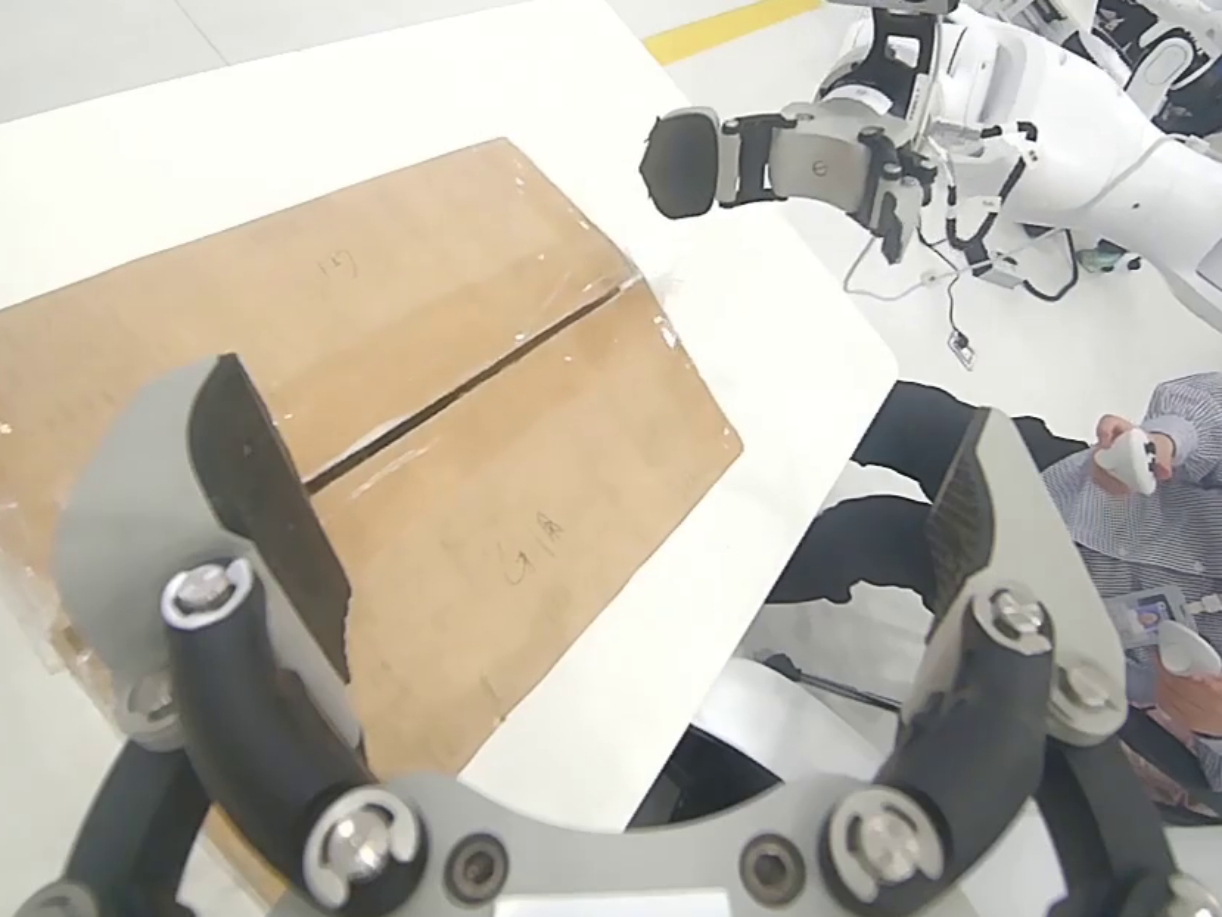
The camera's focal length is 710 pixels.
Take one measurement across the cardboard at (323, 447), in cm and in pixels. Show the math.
Actual size ≈ 23.7 cm
Edges: (201, 240), (490, 730)
Size in the image = √((490 − 201)² + (730 − 240)²) = 569 px
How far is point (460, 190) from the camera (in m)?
0.38
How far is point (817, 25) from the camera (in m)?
2.84
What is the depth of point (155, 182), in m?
0.46
